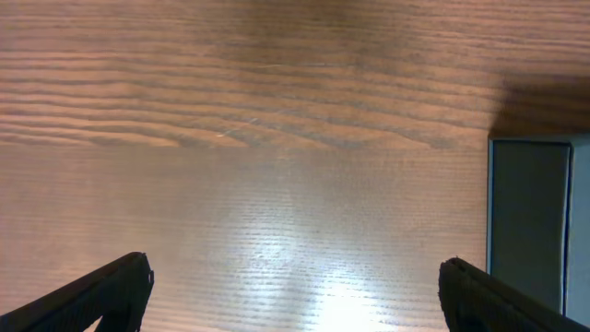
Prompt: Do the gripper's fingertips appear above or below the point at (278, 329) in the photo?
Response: above

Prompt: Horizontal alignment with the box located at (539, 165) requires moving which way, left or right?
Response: right

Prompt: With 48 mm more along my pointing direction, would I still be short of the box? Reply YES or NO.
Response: YES

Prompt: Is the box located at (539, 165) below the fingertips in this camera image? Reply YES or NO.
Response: NO

